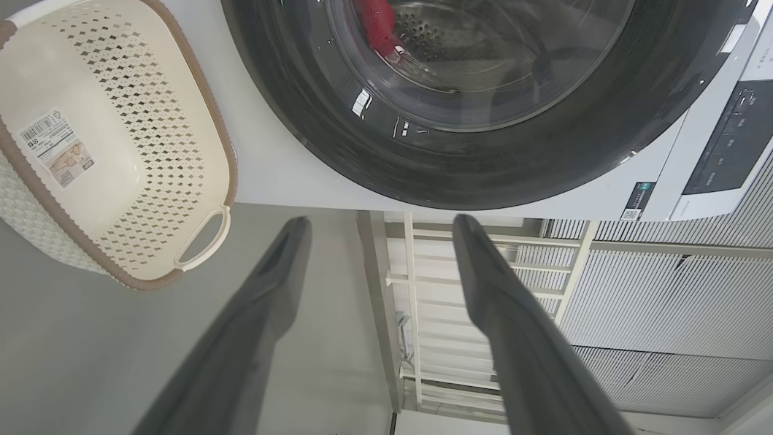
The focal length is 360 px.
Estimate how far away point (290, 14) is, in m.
0.364
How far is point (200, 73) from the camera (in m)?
0.448
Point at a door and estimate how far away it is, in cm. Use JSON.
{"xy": [278, 96], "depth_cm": 41.2}
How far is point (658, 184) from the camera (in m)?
0.456
